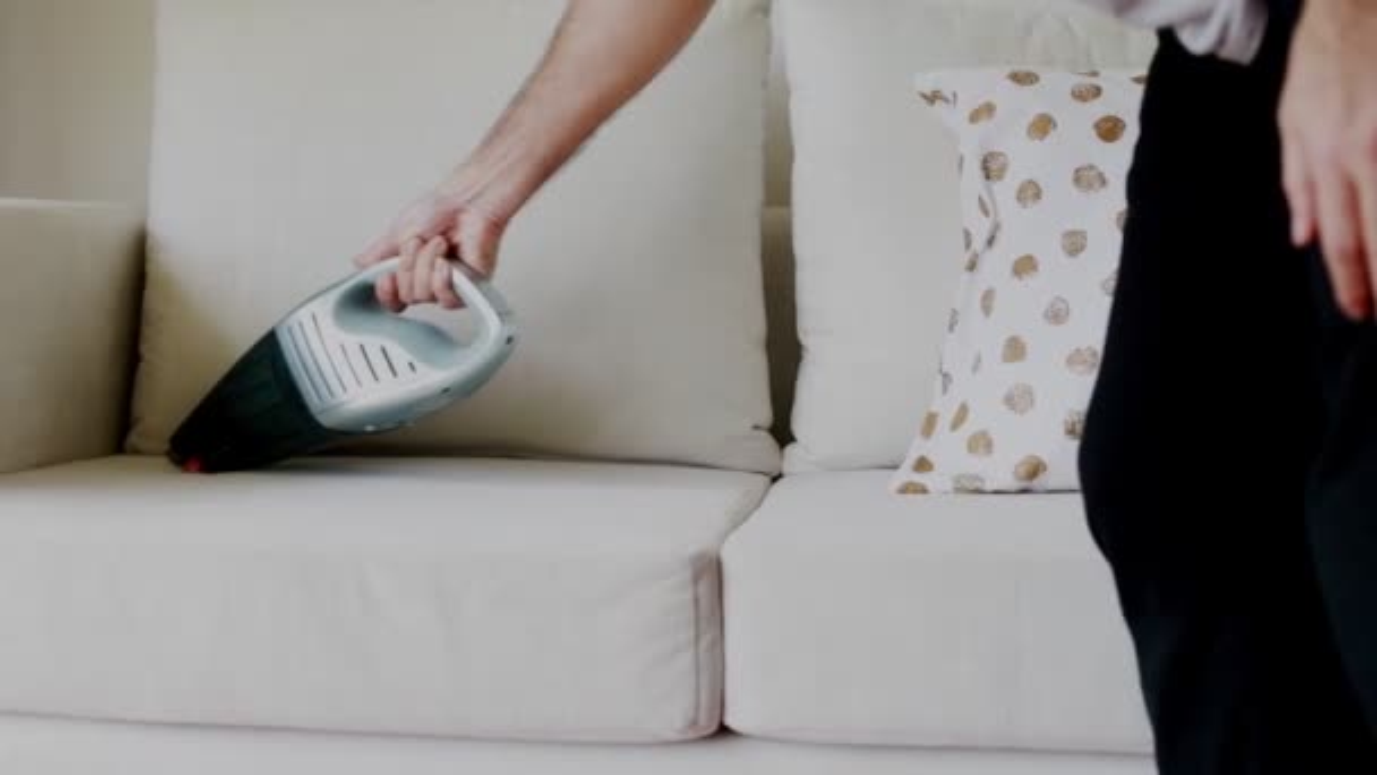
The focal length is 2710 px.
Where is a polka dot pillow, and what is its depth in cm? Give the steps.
Position in the image: (1024, 275)
Opposite edges: (993, 488), (1056, 71)
Size in pixels = sqrt((1056 - 993)^2 + (488 - 71)^2) = 422 px
Actual size ≈ 45.7 cm
Distance = focal length * actual size / size in pixels = 2710 * 45.7 / 422 = 293.5 cm
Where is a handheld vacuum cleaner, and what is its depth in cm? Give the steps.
Position in the image: (340, 377)
Opposite edges: (168, 454), (508, 309)
Size in pixels = sqrt((508 - 168)^2 + (454 - 309)^2) = 370 px
Actual size ≈ 39.6 cm
Distance = focal length * actual size / size in pixels = 2710 * 39.6 / 370 = 290.0 cm
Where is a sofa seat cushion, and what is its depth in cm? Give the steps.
Position in the image: (927, 622)
Opposite edges: (728, 590), (1131, 653)
Size in pixels = sqrt((1131 - 728)^2 + (653 - 590)^2) = 408 px
Actual size ≈ 37.8 cm
Distance = focal length * actual size / size in pixels = 2710 * 37.8 / 408 = 251.1 cm
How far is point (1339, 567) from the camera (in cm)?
175.2
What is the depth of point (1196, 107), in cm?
187.8
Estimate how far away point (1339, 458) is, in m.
1.76
